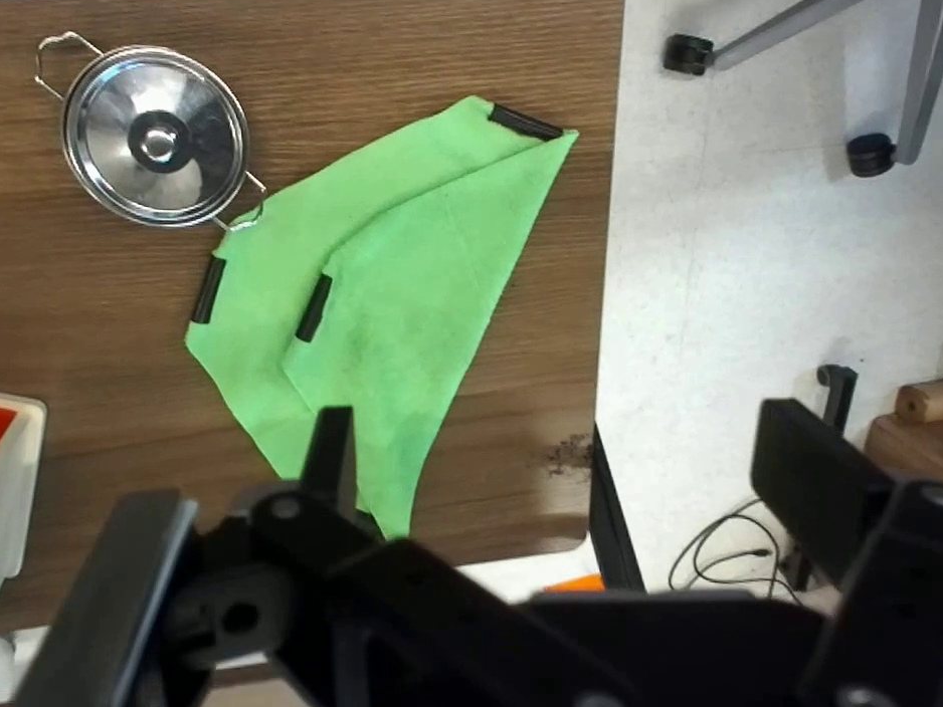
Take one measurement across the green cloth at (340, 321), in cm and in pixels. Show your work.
Actual size ≈ 27.8 cm
Endpoints: (276, 473), (428, 116)
Size in pixels = √((428 - 276)² + (473 - 116)²) = 388 px
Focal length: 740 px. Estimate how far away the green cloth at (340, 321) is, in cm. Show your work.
Distance = focal length · actual size / size in pixels = 740 · 27.8 / 388 = 53.0 cm
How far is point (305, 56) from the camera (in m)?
0.435
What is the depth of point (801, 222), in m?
1.195
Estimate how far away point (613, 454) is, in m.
1.331
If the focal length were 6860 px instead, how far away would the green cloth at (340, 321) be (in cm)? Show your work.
Distance = focal length · actual size / size in pixels = 6860 · 27.8 / 388 = 491.5 cm
